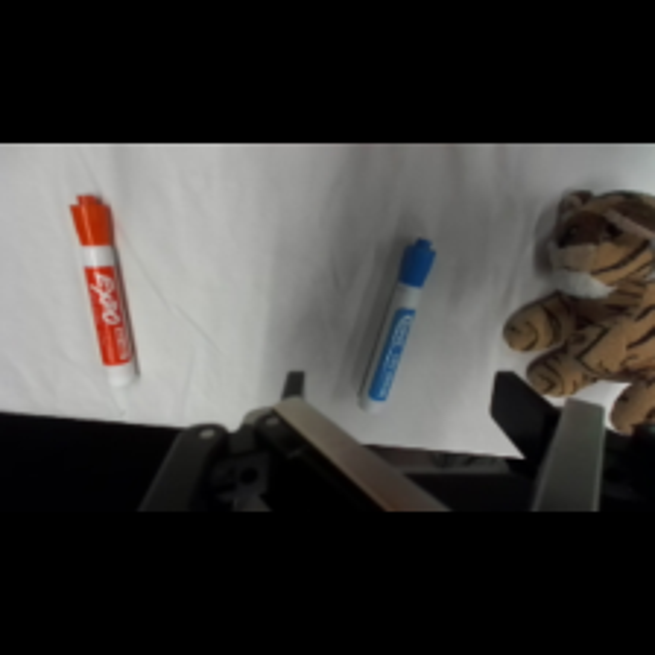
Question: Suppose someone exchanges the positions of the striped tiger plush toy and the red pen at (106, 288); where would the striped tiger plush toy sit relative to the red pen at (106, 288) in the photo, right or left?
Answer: Left.

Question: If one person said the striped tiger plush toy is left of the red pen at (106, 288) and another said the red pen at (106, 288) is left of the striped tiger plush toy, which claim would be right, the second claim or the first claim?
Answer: The second claim.

